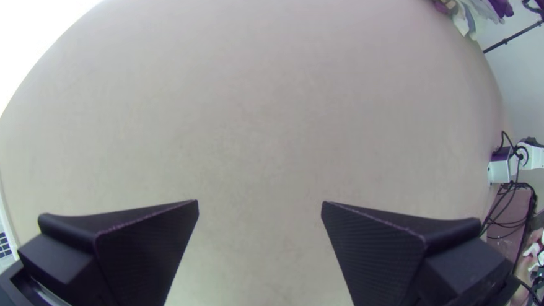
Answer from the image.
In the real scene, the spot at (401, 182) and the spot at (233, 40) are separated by 27.9 cm, point to point.
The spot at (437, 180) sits 25.7 cm from the camera.
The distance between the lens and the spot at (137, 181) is 20.1 cm.
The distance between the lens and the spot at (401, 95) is 25.6 cm.
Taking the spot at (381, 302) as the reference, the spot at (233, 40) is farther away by 17.3 cm.
